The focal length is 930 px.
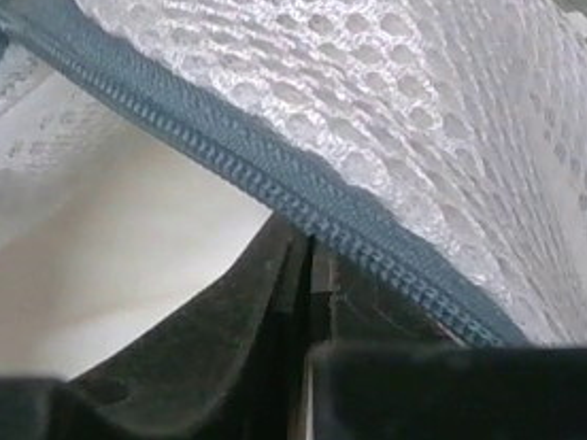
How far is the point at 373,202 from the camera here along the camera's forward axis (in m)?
0.100

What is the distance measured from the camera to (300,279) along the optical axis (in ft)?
0.360

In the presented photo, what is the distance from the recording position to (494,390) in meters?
0.034

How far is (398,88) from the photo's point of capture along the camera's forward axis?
104mm

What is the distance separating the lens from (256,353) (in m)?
0.086

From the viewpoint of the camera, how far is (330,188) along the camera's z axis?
99mm
